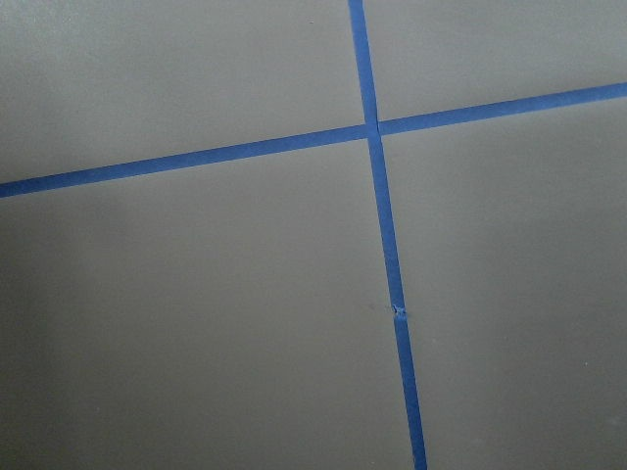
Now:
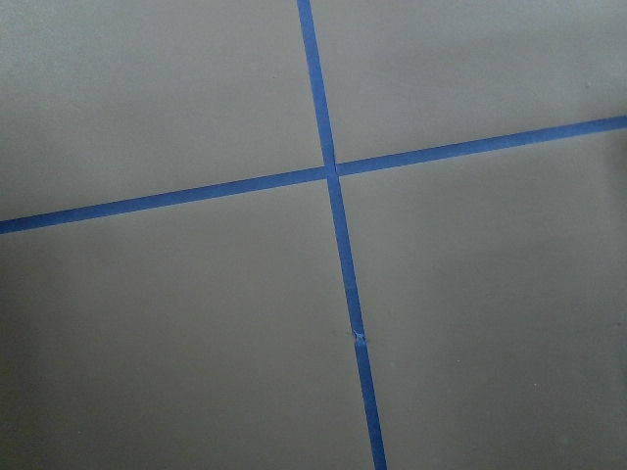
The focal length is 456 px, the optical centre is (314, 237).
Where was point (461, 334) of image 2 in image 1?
[509, 309]
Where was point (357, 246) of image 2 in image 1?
[399, 213]
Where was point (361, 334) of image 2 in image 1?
[402, 308]
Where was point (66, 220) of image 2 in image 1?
[81, 182]
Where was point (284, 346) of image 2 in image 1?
[318, 320]
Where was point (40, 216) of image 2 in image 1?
[53, 177]
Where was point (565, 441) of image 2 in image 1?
[615, 422]
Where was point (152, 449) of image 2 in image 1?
[176, 427]
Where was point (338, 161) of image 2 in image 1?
[380, 118]
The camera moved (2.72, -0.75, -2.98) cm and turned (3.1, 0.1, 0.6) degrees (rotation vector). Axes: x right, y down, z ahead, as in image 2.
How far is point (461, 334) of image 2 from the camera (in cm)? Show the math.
In image 1: (509, 309)
Lens distortion: small
With the camera's turn undone = (509, 309) rotated by (-3.1, -0.1, -0.6) degrees = (511, 332)
Shift in x = 511 - 461 = 50 px
Pixels from centre = 511 - 314 = 197 px
Depth = (focal length * move right - pixels from centre * move ahead) / shift = (456 * 2.72 - 197 * (-2.98)) / 50 = (1240.32 - (-587.06)) / 50 = 1827.38 / 50 = 36.5 cm
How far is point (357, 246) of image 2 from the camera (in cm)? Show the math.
In image 1: (399, 213)
Lens distortion: small
With the camera's turn undone = (399, 213) rotated by (-3.1, -0.1, -0.6) degrees = (398, 237)
Shift in x = 398 - 357 = 41 px
Pixels from centre = 398 - 314 = 84 px
Depth = (focal length * move right - pixels from centre * move ahead) / shift = (456 * 2.72 - 84 * (-2.98)) / 41 = (1240.32 - (-250.32)) / 41 = 1490.64 / 41 = 36.4 cm
